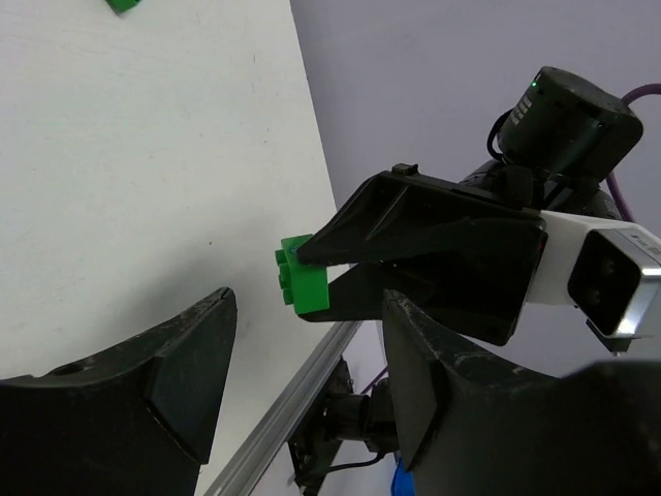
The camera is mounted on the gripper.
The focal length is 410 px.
Of the spot at pixel x=218, y=476 and the spot at pixel x=464, y=347, the camera is farther from the spot at pixel x=218, y=476.
The spot at pixel x=604, y=62 is at a depth of 0.582 meters.
Seen from the camera, the spot at pixel x=211, y=109 lies at a depth of 0.433 meters.
The spot at pixel x=129, y=396 appears at a camera distance of 0.068 meters.
Judging by eye, the spot at pixel x=118, y=391 is 0.064 meters from the camera.
Looking through the camera, the spot at pixel x=282, y=47 is about 0.603 meters away.
From the spot at pixel x=118, y=391 to the spot at pixel x=464, y=347 it is 0.069 meters.
